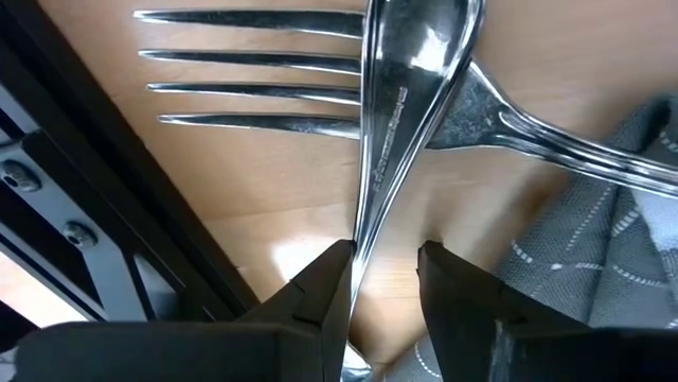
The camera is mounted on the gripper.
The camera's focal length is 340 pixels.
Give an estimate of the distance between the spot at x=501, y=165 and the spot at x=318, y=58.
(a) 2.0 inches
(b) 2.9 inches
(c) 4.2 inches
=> a
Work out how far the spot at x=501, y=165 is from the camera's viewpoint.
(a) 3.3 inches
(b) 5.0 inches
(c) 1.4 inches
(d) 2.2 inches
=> a
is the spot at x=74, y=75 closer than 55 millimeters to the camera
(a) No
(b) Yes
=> a
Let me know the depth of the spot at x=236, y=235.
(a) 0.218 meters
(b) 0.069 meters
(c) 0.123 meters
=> c
